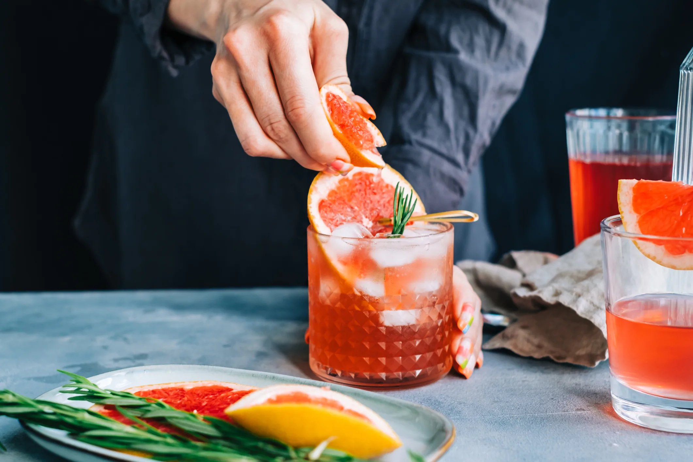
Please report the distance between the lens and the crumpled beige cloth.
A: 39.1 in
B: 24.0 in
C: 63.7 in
B
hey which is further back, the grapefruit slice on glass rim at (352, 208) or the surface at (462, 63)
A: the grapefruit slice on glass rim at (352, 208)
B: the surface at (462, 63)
B
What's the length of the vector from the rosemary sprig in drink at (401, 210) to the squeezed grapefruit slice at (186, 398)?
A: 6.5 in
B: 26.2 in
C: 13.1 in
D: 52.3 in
A
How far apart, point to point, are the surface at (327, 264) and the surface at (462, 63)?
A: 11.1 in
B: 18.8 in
A
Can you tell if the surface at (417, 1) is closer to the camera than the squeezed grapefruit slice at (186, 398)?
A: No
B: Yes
A
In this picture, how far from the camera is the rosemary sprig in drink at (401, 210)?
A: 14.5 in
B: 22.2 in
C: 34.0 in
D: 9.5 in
B
